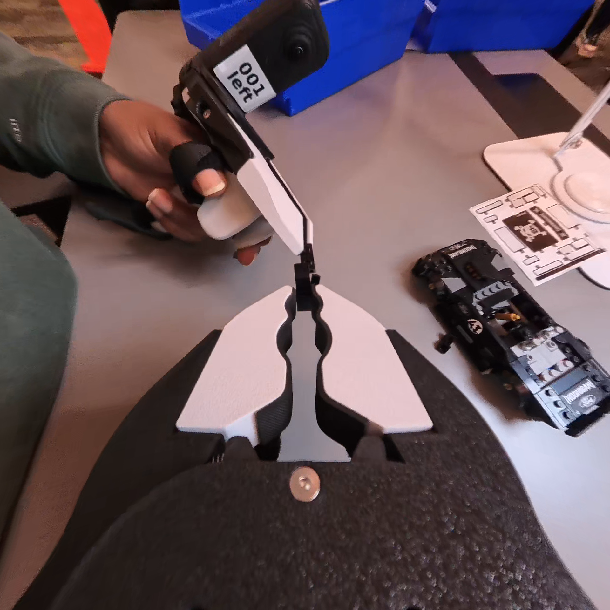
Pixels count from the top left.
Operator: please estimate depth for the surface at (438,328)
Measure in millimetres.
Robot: 227
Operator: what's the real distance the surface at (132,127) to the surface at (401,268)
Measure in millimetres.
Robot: 239
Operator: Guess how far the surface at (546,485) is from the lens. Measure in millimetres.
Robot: 180
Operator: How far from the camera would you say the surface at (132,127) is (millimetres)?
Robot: 168
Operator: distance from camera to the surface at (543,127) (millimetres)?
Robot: 368
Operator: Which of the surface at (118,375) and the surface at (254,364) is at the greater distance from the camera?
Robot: surface at (118,375)
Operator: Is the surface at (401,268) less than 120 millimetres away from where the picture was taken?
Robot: no
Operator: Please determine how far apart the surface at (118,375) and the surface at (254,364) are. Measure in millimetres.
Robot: 175
